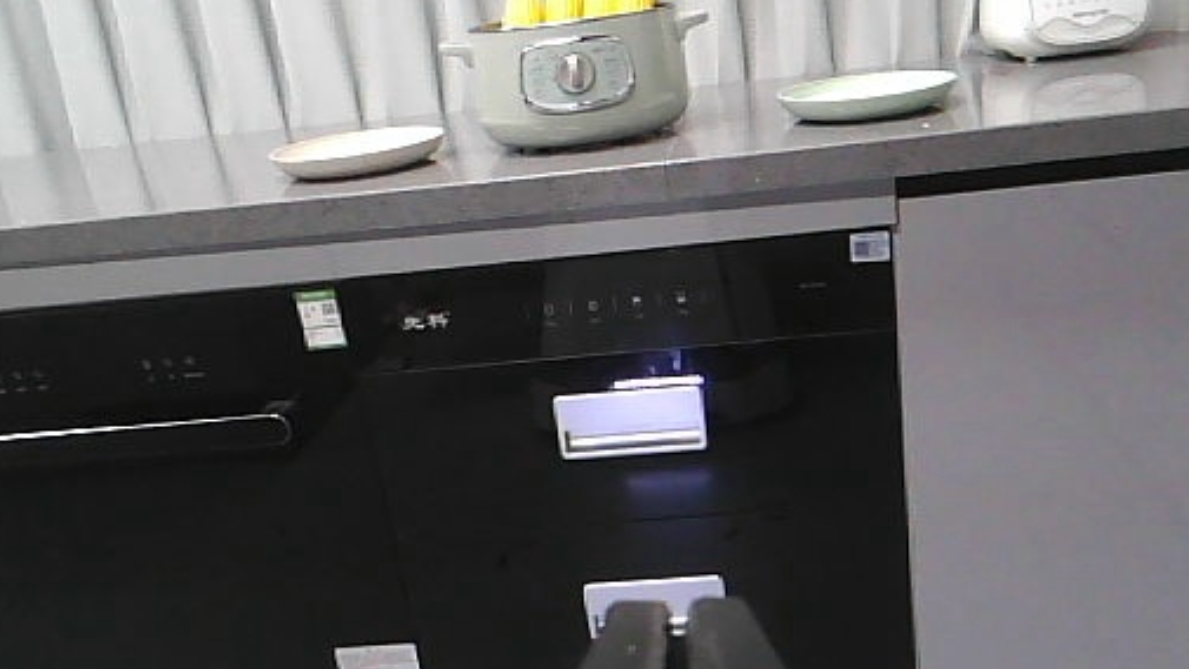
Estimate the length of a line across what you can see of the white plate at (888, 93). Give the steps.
Physical size ≈ 18.7 cm
Edge pixels: (783, 104), (949, 88)
Size in the image = √((949 - 783)² + (104 - 88)²) = 167 px
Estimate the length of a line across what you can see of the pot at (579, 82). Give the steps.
Physical size ≈ 12.4 cm
Edge pixels: (572, 19), (586, 141)
Size in the image = √((586 - 572)² + (141 - 19)²) = 123 px
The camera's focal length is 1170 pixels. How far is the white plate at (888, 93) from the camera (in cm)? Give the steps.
Distance = focal length · physical size / size in the image = 1170 · 18.7 / 167 = 131.0 cm
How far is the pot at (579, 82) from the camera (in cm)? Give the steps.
Distance = focal length · physical size / size in the image = 1170 · 12.4 / 123 = 118.0 cm
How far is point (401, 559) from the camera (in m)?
1.376
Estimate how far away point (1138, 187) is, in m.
1.122
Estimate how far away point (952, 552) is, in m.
1.322
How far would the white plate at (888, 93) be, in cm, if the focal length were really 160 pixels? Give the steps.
Distance = focal length · physical size / size in the image = 160 · 18.7 / 167 = 17.9 cm
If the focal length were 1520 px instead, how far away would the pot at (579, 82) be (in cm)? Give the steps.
Distance = focal length · physical size / size in the image = 1520 · 12.4 / 123 = 153.2 cm
